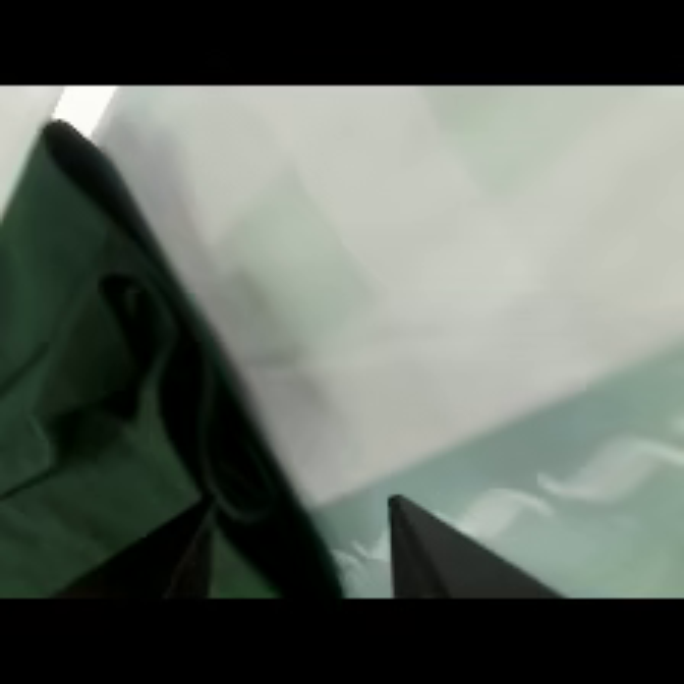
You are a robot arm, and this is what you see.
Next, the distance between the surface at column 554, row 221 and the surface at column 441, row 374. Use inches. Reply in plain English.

The estimated distance from the surface at column 441, row 374 to the surface at column 554, row 221 is 2.0 inches.

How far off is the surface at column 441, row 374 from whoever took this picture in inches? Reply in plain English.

The camera is separated from the surface at column 441, row 374 by 7.4 inches.

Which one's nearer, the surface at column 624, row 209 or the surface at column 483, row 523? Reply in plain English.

Checking the surface at column 624, row 209 against the surface at column 483, row 523, the one with less depth is the surface at column 624, row 209.

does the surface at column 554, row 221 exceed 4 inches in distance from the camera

yes

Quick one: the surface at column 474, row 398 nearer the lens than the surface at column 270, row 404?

yes

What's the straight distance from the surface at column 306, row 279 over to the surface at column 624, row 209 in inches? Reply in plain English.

The distance from the surface at column 306, row 279 to the surface at column 624, row 209 is 3.5 inches.

